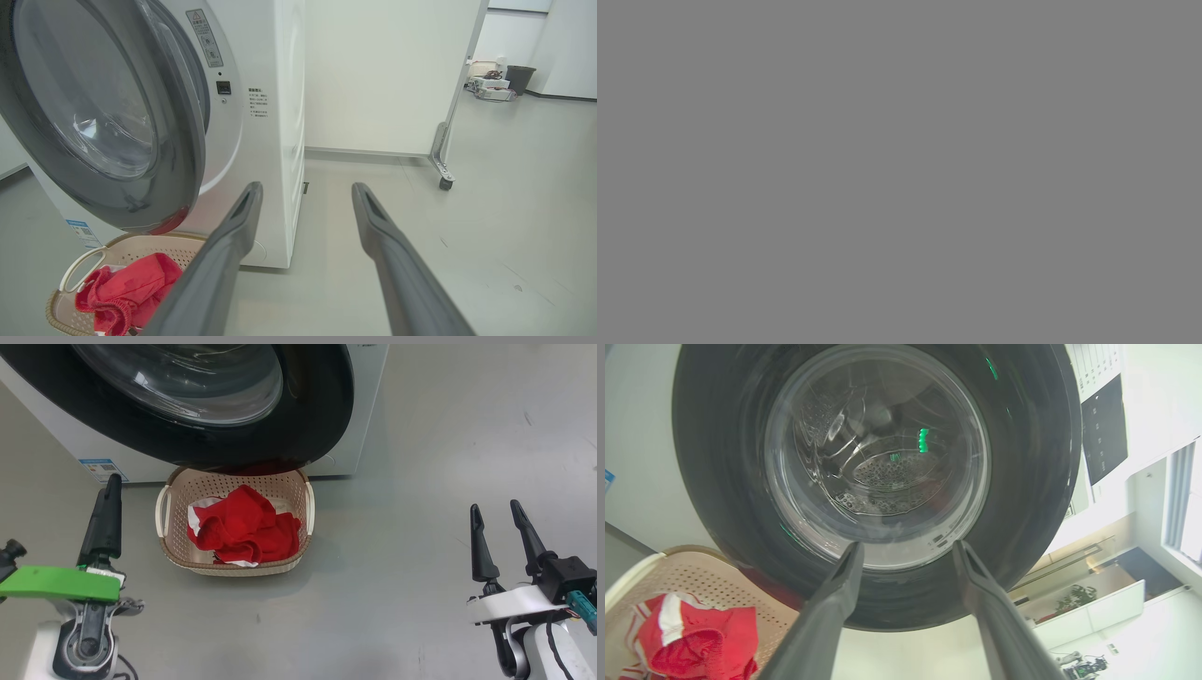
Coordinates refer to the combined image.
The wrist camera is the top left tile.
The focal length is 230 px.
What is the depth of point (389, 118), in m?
0.89
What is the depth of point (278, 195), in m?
0.42
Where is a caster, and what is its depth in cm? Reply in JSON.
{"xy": [446, 185], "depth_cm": 84.0}
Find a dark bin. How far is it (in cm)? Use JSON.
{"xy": [519, 75], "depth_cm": 211.1}
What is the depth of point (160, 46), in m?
0.20
